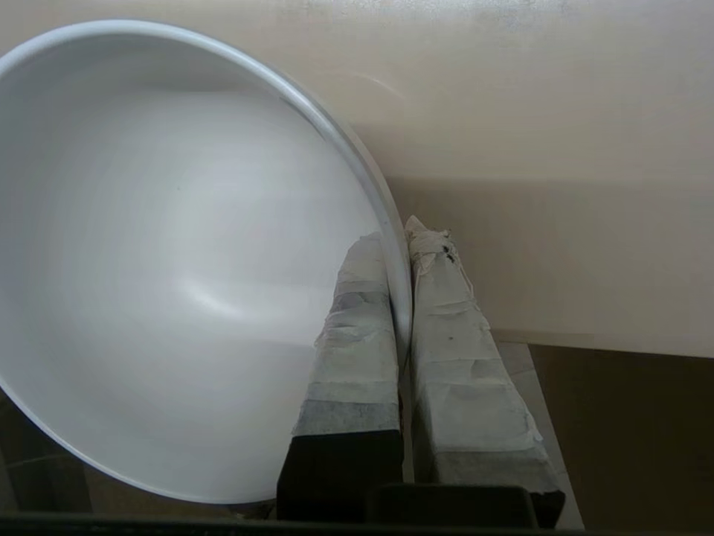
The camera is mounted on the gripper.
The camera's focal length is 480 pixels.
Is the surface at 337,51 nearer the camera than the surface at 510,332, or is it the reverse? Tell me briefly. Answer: the surface at 337,51
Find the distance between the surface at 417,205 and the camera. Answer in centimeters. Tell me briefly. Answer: Around 19.0 cm.
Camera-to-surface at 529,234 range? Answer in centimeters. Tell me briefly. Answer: It's about 18.7 cm away.
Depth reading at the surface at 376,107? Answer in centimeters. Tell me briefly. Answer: About 17.8 cm from the camera.
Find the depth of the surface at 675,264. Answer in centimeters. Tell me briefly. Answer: Depth: 18.3 cm.
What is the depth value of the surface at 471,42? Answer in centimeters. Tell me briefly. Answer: Its depth is about 16.7 cm.
